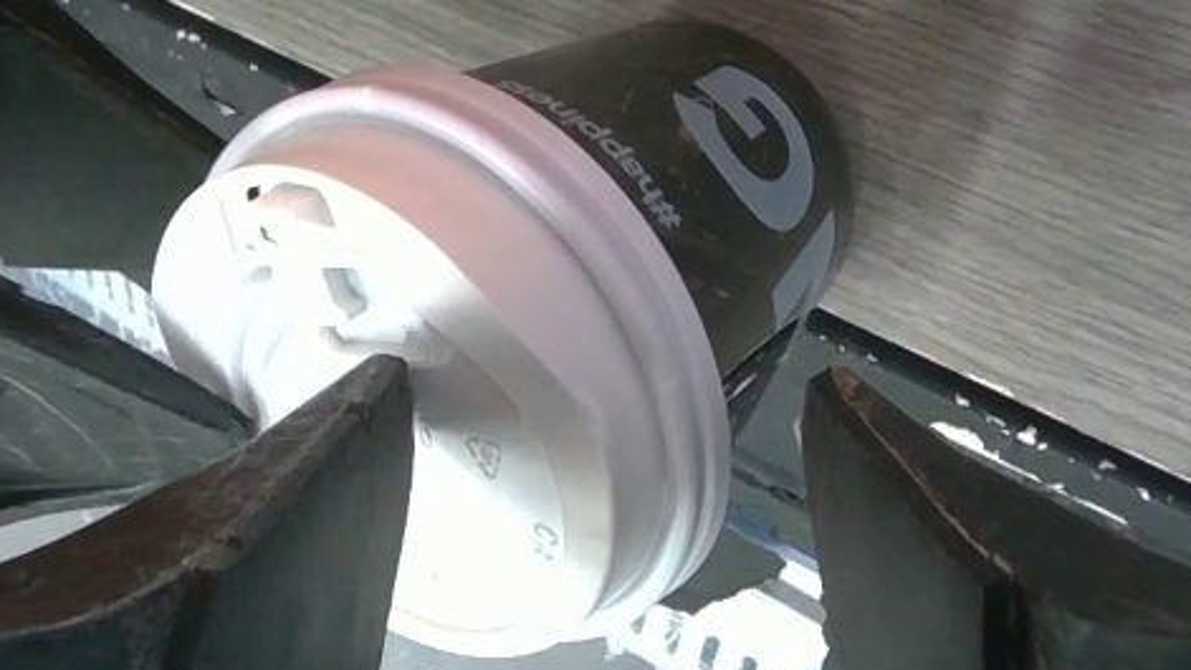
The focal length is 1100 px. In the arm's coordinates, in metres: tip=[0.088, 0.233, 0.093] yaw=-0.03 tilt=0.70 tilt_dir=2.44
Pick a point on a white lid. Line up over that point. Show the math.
White lid: at (408, 228)
Going straight down, the gripper lands at: (606, 388)
Offset right in the image ≈ -0.013 m
Offset up in the image ≈ 0.030 m
Image right, in the arm's axes = (cos(yaw), sin(yaw)) = (cos(-0.03), sin(-0.03)) = (1.000, -0.030)
Image up, in the arm's axes = (-sin(yaw), cos(yaw)) = (0.030, 1.000)
Move = offset right × image right + offset up × image up = -0.013 × (1.000, -0.030) + 0.030 × (0.030, 1.000) = (-0.012, 0.030) m
Goal = tip + move = (0.088, 0.233) + (-0.012, 0.030) = (0.076, 0.263) m
Distance to move = √((-0.012)² + 0.030²) = 0.032 m
Lined up before the move (within 0.02 m)? 0.032 ≥ 0.02, so no
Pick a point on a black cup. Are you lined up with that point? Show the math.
Black cup: at (684, 102)
Going straight down, the gripper lands at: (606, 388)
Offset right in the image ≈ -0.010 m, ignoring height (the point only appears right of the landing spot because of the viewpoint)
Offset up in the image ≈ 0.030 m
Image right, in the arm's axes = (cos(yaw), sin(yaw)) = (cos(-0.03), sin(-0.03)) = (1.000, -0.030)
Image up, in the arm's axes = (-sin(yaw), cos(yaw)) = (0.030, 1.000)
Move = offset right × image right + offset up × image up = -0.010 × (1.000, -0.030) + 0.030 × (0.030, 1.000) = (-0.009, 0.030) m
Goal = tip + move = (0.088, 0.233) + (-0.009, 0.030) = (0.079, 0.263) m
Distance to move = √((-0.009)² + 0.030²) = 0.031 m
Lined up (within 0.02 m)? 0.031 ≥ 0.02, so no
